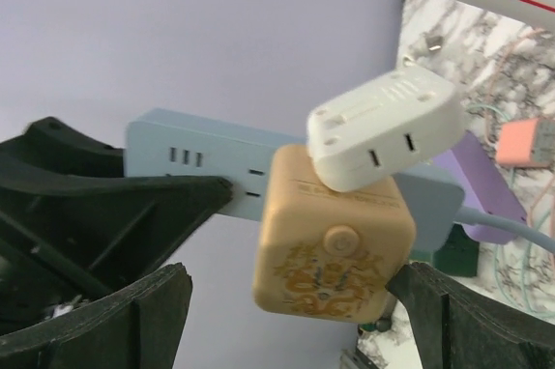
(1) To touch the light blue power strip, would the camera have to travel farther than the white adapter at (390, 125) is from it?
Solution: yes
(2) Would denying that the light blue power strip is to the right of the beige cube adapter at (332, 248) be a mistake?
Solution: no
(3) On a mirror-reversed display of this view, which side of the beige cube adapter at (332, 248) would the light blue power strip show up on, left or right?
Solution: right
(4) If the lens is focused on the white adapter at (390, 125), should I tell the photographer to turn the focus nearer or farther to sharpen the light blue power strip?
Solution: farther
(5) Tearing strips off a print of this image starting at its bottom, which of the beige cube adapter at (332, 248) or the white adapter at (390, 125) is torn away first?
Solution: the beige cube adapter
